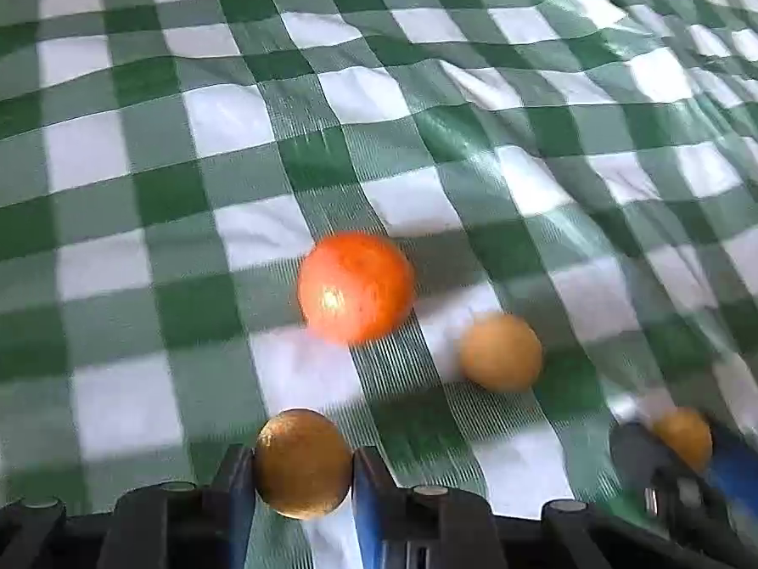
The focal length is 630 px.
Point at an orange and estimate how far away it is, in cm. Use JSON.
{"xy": [355, 287], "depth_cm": 19.4}
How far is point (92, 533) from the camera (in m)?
0.093
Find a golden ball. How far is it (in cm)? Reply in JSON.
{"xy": [303, 455], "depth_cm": 13.9}
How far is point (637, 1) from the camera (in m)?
0.331
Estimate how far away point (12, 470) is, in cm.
17.6
